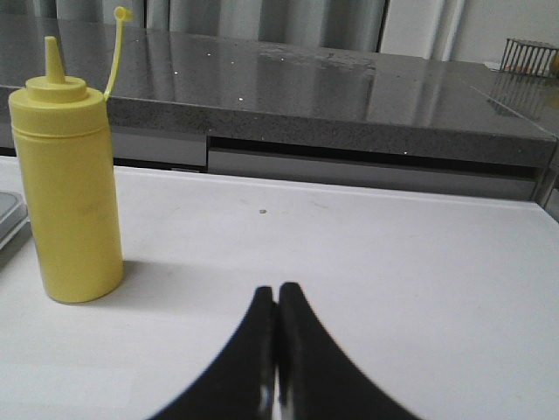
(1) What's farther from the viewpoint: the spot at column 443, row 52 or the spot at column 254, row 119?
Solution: spot at column 443, row 52
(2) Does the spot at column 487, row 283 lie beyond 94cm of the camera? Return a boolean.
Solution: false
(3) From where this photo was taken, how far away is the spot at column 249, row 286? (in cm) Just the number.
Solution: 39.0
